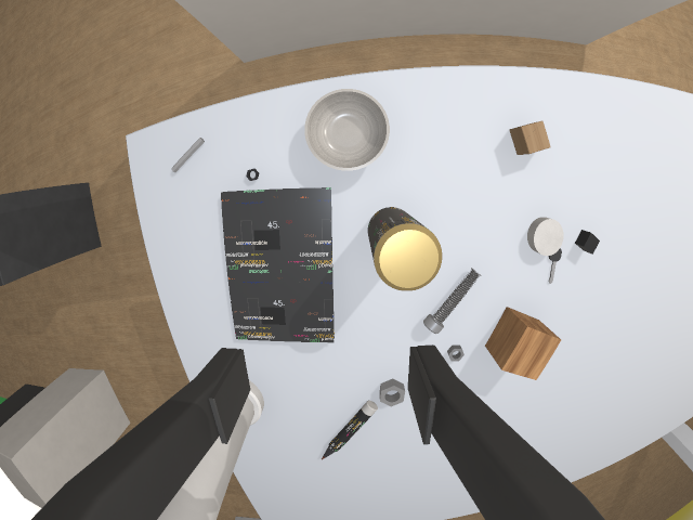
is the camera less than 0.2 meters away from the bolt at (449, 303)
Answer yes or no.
no
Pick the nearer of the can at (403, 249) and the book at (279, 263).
can
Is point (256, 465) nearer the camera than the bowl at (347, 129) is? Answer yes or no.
no
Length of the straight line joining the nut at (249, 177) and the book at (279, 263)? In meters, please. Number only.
0.106
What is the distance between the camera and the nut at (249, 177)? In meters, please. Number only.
0.357
